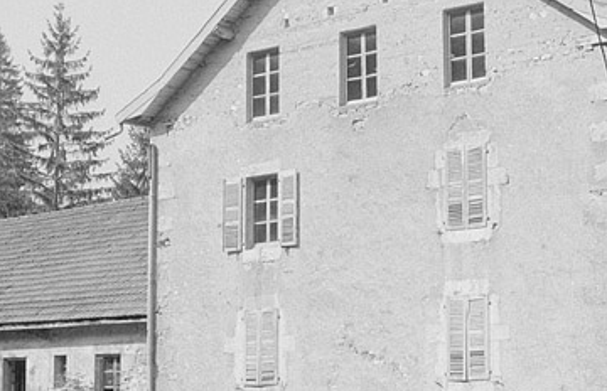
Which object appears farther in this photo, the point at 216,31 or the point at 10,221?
the point at 10,221

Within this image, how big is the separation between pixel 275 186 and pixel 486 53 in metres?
4.58

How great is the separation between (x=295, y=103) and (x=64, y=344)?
25.0ft

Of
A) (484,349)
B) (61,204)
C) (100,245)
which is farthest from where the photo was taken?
(61,204)

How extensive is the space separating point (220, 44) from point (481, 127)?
224 inches

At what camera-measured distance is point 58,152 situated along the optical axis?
6023 cm

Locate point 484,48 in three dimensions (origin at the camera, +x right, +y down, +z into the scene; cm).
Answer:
(280, -228, 2182)

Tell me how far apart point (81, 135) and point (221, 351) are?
123 feet

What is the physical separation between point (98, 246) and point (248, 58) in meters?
7.11

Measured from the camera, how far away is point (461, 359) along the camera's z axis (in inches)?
835

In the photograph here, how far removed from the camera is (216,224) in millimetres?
24774

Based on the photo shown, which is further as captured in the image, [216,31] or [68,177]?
[68,177]

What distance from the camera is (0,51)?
230 ft

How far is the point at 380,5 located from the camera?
75.5 feet

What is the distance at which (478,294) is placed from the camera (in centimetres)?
2123

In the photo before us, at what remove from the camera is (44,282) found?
97.6 feet

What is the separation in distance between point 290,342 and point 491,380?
396 centimetres

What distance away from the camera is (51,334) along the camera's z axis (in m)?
28.2

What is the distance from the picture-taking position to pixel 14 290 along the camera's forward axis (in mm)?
30132

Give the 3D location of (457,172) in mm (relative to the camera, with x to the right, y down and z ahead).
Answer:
(2384, -351, 21765)

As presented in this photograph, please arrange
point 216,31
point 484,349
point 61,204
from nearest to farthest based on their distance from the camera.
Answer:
point 484,349 < point 216,31 < point 61,204

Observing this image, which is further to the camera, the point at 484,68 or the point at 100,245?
the point at 100,245

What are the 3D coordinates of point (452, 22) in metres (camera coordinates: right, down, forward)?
(2.36, -2.73, 22.33)
